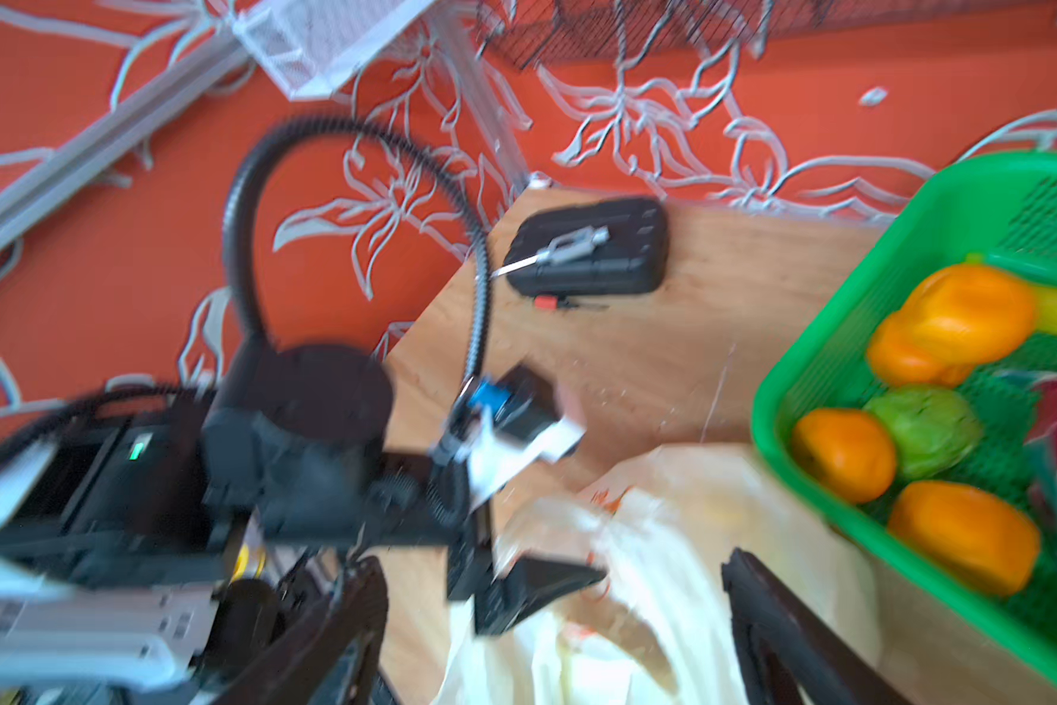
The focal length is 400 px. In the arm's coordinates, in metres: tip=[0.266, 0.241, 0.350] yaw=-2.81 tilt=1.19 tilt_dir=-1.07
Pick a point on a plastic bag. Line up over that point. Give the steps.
Plastic bag: pixel (632, 645)
Where the gripper would land: (689, 648)
Gap right in the picture ≈ -0.068 m
Gap up in the picture ≈ 0.013 m
Picture right, in the arm's axes = (cos(yaw), sin(yaw)) = (cos(-2.81), sin(-2.81)) = (-0.946, -0.326)
Picture up, in the arm's axes = (-sin(yaw), cos(yaw)) = (0.326, -0.946)
Move = gap right · picture right + gap up · picture up = -0.068 · (-0.946, -0.326) + 0.013 · (0.326, -0.946) = (0.069, 0.010) m
New position = tip + move = (0.266, 0.241) + (0.069, 0.010) = (0.335, 0.251) m
Distance to move = √(0.069² + 0.010²) = 0.070 m
Lined up before the move (within 0.02 m)? 0.070 ≥ 0.02, so no
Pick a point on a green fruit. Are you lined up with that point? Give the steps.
Green fruit: pixel (933, 425)
Where the gripper would land: (689, 648)
Gap right in the picture ≈ 0.201 m
Gap up in the picture ≈ 0.125 m
Picture right, in the arm's axes = (cos(yaw), sin(yaw)) = (cos(-2.81), sin(-2.81)) = (-0.946, -0.326)
Picture up, in the arm's axes = (-sin(yaw), cos(yaw)) = (0.326, -0.946)
Move = gap right · picture right + gap up · picture up = 0.201 · (-0.946, -0.326) + 0.125 · (0.326, -0.946) = (-0.149, -0.184) m
New position = tip + move = (0.266, 0.241) + (-0.149, -0.184) = (0.117, 0.057) m
Distance to move = √((-0.149)² + (-0.184)²) = 0.237 m
Lined up (within 0.02 m)? 0.237 ≥ 0.02, so no
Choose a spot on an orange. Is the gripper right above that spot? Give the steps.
Orange: pixel (842, 447)
Where the gripper would land: (689, 648)
Gap right in the picture ≈ 0.136 m
Gap up in the picture ≈ 0.120 m
Picture right, in the arm's axes = (cos(yaw), sin(yaw)) = (cos(-2.81), sin(-2.81)) = (-0.946, -0.326)
Picture up, in the arm's axes = (-sin(yaw), cos(yaw)) = (0.326, -0.946)
Move = gap right · picture right + gap up · picture up = 0.136 · (-0.946, -0.326) + 0.120 · (0.326, -0.946) = (-0.090, -0.158) m
New position = tip + move = (0.266, 0.241) + (-0.090, -0.158) = (0.176, 0.083) m
Distance to move = √((-0.090)² + (-0.158)²) = 0.182 m
Lined up (within 0.02 m)? 0.182 ≥ 0.02, so no
